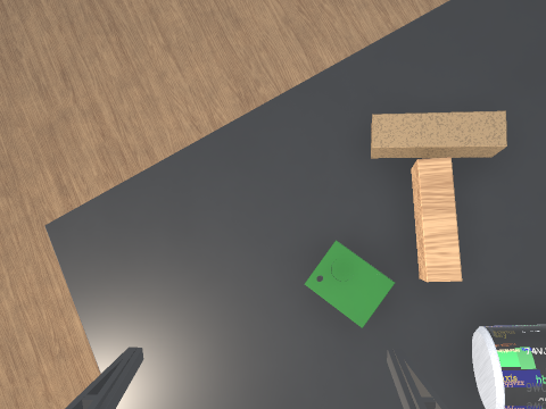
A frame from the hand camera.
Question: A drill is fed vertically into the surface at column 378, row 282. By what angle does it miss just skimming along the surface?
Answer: 90 degrees.

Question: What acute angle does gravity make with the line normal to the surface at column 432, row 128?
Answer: 0 degrees.

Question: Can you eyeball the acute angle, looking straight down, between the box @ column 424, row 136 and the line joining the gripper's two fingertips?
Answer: 1 degree.

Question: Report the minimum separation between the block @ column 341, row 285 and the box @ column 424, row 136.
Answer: 3.7 in.

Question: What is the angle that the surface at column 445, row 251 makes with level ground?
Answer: 0 degrees.

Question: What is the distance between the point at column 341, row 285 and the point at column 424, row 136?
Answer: 6.2 in.

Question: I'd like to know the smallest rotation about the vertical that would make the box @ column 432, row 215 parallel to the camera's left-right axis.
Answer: 88 degrees.

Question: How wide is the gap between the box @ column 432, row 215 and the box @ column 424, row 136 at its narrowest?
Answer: 0.4 in.

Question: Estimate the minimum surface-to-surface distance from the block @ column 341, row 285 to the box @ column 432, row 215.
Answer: 1.0 in.

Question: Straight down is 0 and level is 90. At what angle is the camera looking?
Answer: 14 degrees.

